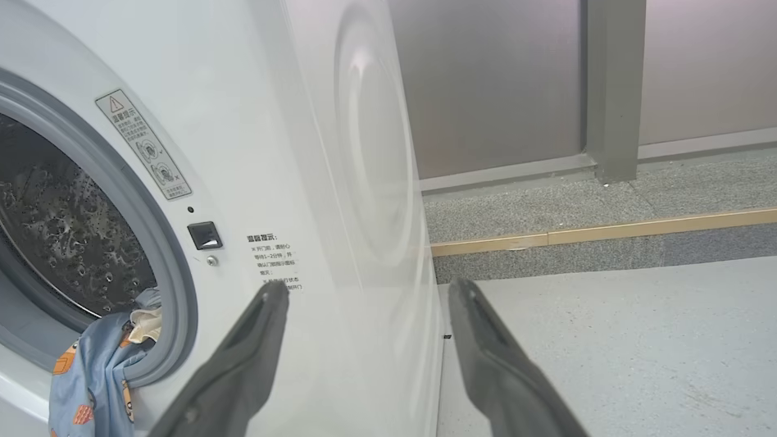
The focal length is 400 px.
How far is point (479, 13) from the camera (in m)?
1.029
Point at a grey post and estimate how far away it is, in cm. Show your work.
Position in the image: (624, 38)
Opposite edges: (585, 61), (642, 61)
Apparent size = 642 − 585 = 57 px
True size ≈ 13.0 cm
Distance from the camera = focal length × true size / apparent size = 400 × 13.0 / 57 = 91.2 cm
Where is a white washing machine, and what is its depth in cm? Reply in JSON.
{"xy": [169, 65], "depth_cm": 24.4}
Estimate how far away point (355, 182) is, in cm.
36.3
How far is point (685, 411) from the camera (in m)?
0.595
